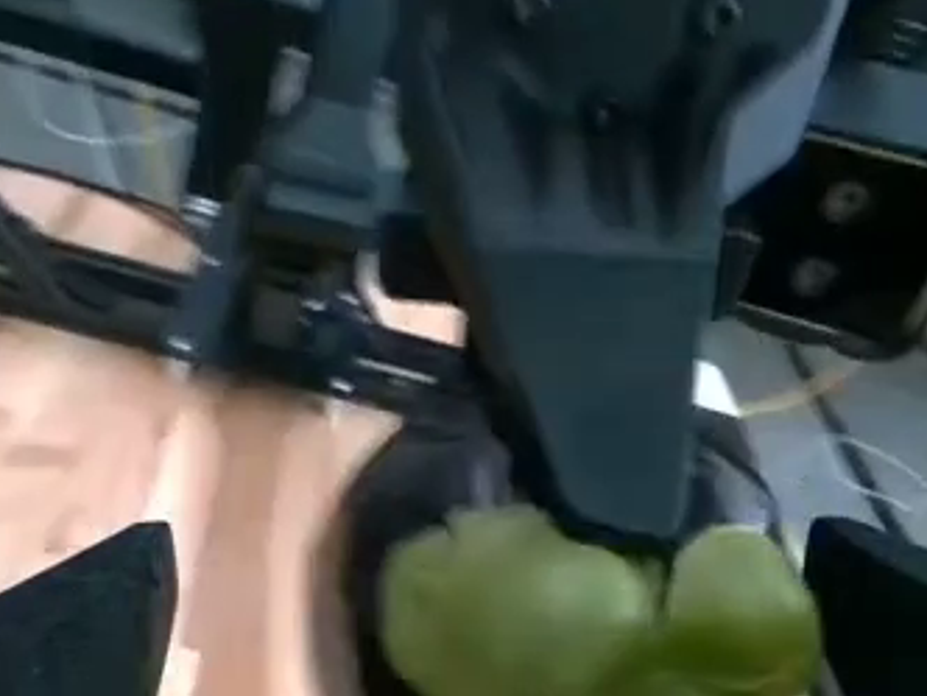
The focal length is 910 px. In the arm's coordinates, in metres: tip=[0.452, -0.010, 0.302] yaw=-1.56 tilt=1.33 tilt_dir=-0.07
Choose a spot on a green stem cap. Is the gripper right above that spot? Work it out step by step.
Green stem cap: at (596, 666)
Where the gripper would land: (508, 553)
Error right in the picture ≈ 0.011 m
Error up in the picture ≈ -0.012 m
Picture right, in the arm's axes = (cos(yaw), sin(yaw)) = (cos(-1.56), sin(-1.56)) = (0.011, -1.000)
Picture up, in the arm's axes = (-sin(yaw), cos(yaw)) = (1.000, 0.011)
Move = error right × picture right + error up × picture up = 0.011 × (0.011, -1.000) + (-0.012) × (1.000, 0.011) = (-0.012, -0.011) m
Goal = tip + move = (0.452, -0.010) + (-0.012, -0.011) = (0.440, -0.021) m
Length of the move = √((-0.012)² + (-0.011)²) = 0.016 m
Lined up (within 0.02 m)? 0.016 < 0.02, so yes
